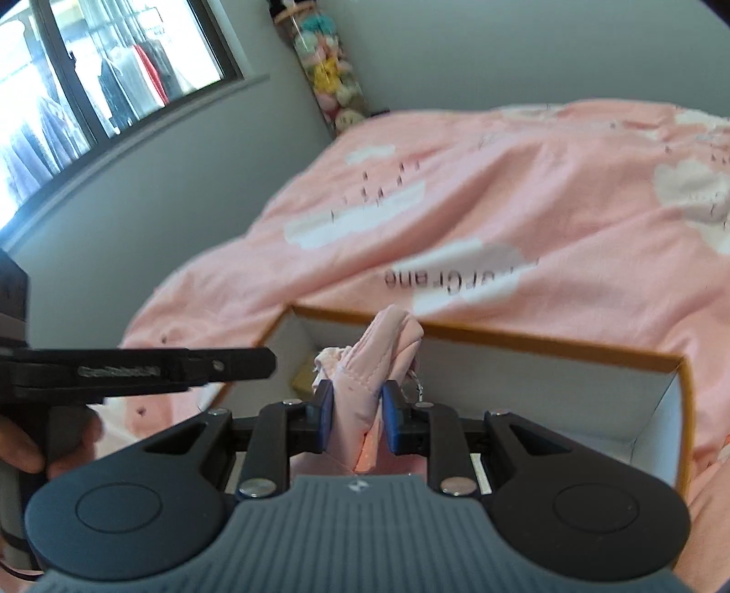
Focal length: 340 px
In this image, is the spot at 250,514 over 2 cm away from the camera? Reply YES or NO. YES.
